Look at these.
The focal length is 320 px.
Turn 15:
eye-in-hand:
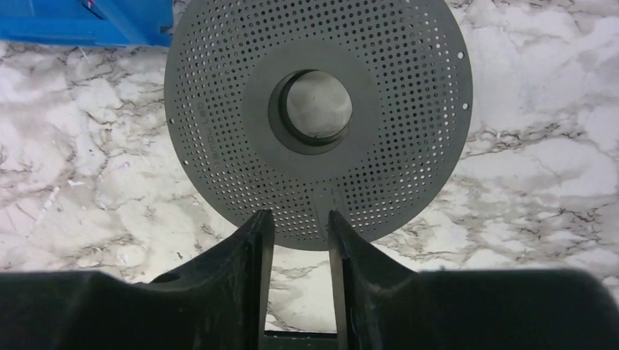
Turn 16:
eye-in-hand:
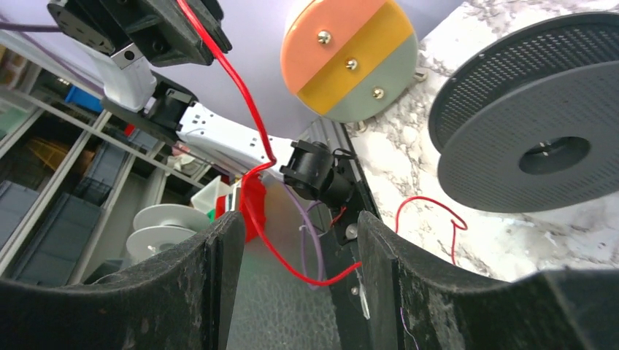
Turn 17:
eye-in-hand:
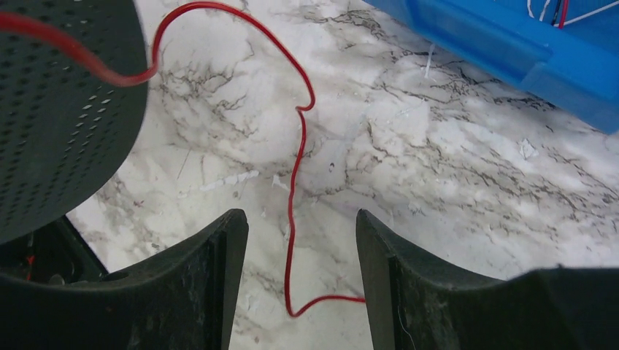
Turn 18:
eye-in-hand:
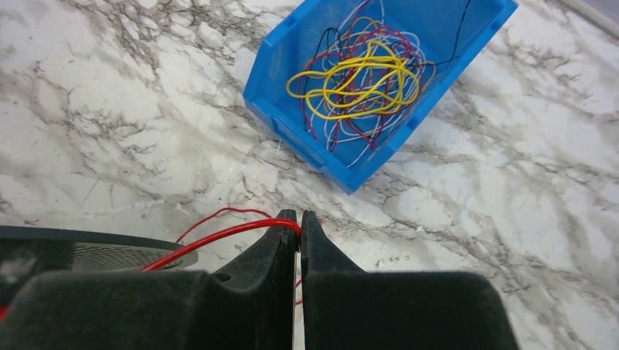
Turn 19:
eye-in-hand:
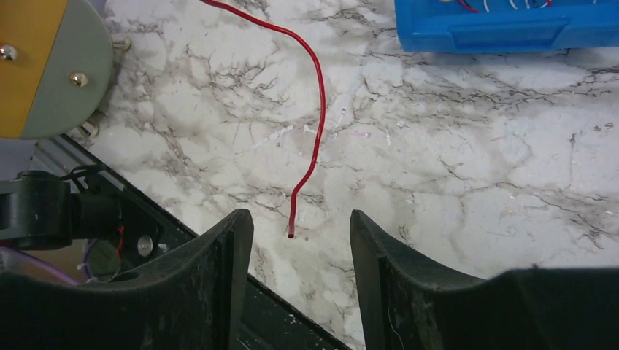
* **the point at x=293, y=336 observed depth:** 32.8 cm
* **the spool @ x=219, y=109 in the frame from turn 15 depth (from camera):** 21.0 cm
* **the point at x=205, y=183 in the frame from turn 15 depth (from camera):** 22.8 cm
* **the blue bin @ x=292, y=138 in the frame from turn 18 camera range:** 33.8 cm
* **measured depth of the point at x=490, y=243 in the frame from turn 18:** 37.8 cm
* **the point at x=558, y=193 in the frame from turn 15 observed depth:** 26.4 cm
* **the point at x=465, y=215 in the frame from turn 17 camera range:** 18.3 cm
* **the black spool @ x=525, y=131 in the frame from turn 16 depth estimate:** 25.7 cm
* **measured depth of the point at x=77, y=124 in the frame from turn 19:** 48.2 cm
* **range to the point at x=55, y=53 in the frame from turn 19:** 42.4 cm
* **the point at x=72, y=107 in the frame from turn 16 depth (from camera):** 229.3 cm
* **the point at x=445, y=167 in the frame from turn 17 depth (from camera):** 19.1 cm
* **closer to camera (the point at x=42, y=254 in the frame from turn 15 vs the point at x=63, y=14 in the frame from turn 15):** the point at x=63, y=14 in the frame from turn 15
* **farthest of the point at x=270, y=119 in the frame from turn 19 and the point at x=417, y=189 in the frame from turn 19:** the point at x=270, y=119 in the frame from turn 19
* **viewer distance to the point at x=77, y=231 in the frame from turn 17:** 33.6 cm
